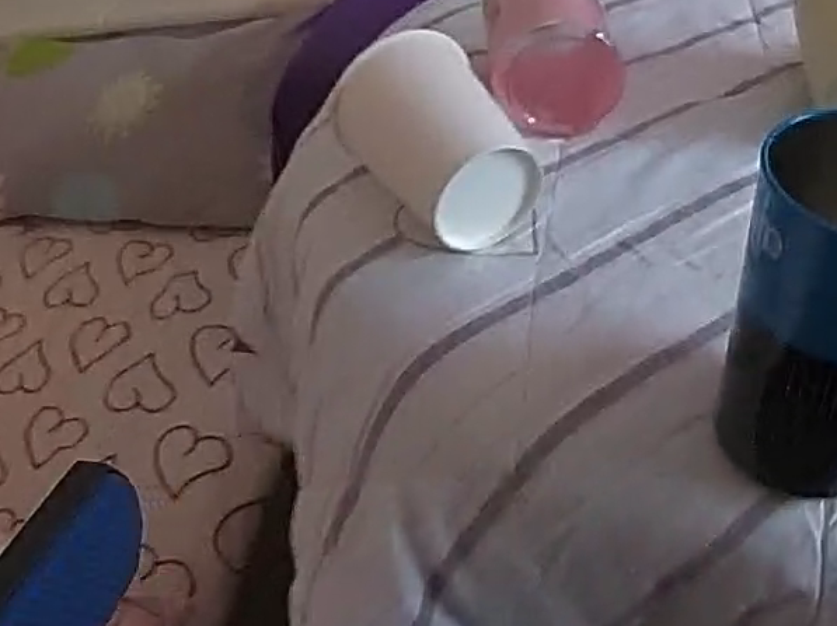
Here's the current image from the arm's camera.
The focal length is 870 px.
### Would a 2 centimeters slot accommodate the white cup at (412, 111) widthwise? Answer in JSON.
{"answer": false}

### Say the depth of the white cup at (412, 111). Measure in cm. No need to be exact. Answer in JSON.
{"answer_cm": 36}

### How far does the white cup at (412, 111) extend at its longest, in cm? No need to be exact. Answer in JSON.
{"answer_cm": 10}

